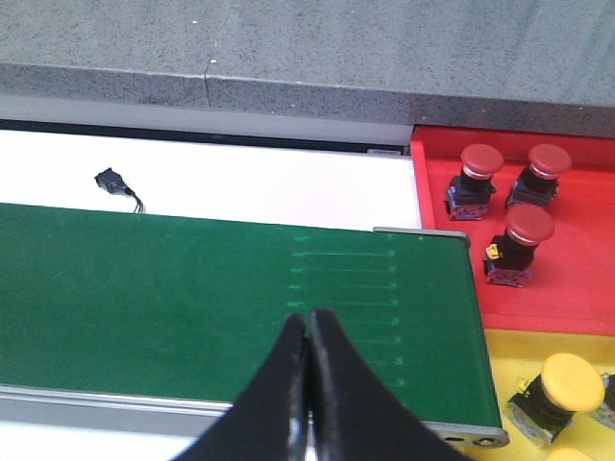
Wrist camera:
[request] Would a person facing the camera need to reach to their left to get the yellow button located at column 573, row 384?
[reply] Yes
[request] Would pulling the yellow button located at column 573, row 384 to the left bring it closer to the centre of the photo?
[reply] Yes
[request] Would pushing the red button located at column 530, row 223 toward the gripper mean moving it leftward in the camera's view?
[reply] Yes
